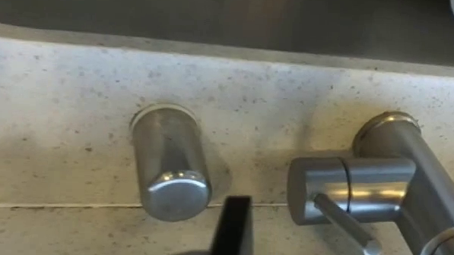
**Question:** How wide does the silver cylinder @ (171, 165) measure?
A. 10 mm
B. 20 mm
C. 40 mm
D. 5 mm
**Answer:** C. 40 mm

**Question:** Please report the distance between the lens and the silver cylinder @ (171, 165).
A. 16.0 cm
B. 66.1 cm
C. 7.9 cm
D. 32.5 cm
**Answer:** D. 32.5 cm

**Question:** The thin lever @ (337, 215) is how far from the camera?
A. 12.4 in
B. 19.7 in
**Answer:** A. 12.4 in

